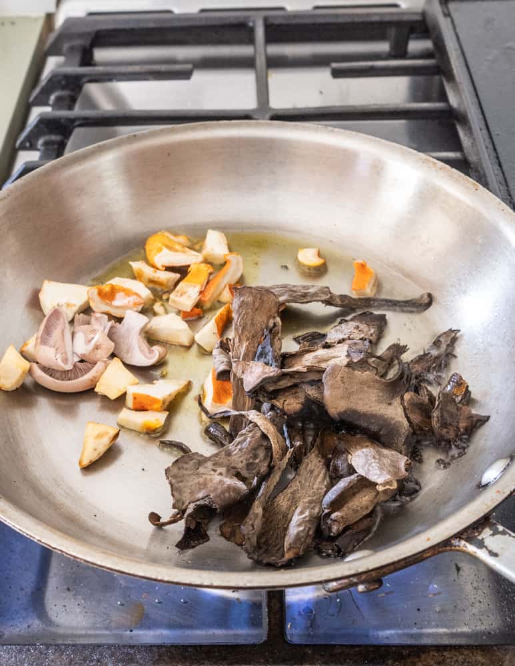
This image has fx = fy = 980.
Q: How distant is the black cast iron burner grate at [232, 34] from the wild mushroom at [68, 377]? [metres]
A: 0.350 m
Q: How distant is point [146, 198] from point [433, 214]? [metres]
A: 0.183 m
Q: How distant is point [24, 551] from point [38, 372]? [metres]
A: 0.101 m
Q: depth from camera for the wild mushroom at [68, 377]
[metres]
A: 0.546 m or so.
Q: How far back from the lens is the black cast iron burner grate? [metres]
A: The depth is 0.766 m.
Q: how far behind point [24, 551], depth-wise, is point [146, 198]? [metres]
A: I'd say 0.143 m.
